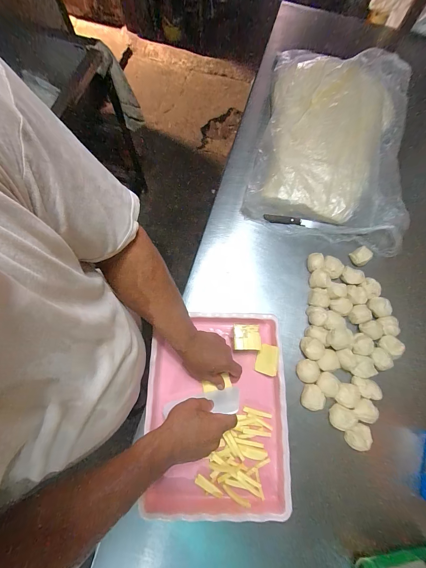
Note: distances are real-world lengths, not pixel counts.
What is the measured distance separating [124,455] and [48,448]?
111mm

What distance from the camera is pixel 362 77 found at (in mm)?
680

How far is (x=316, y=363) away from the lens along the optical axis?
508 millimetres

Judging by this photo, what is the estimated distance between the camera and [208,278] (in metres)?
0.576

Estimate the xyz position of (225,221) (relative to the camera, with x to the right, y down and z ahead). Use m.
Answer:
(0.031, -0.160, 0.613)

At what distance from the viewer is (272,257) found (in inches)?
23.55

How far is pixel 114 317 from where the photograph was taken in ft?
1.008

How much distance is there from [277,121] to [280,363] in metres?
0.615

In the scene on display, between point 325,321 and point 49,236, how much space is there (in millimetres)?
527

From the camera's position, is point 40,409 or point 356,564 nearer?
point 40,409

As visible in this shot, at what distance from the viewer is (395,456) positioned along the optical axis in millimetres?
522

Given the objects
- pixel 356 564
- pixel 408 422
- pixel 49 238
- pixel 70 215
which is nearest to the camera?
pixel 49 238

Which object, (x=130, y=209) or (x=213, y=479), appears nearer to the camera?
(x=130, y=209)

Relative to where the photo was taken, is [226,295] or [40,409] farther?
[226,295]

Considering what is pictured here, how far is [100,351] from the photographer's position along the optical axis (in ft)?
0.902

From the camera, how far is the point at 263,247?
60.2 cm

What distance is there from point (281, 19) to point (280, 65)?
0.345 metres

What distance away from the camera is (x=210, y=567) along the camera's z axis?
461 millimetres

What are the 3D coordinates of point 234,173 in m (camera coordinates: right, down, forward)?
(0.060, -0.308, 0.667)

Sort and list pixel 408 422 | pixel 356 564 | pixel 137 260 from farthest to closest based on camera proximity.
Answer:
pixel 408 422 → pixel 356 564 → pixel 137 260

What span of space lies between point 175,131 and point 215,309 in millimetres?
1808

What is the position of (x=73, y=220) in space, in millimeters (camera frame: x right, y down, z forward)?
(-129, -58, 221)

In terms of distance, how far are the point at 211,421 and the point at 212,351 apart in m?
0.120
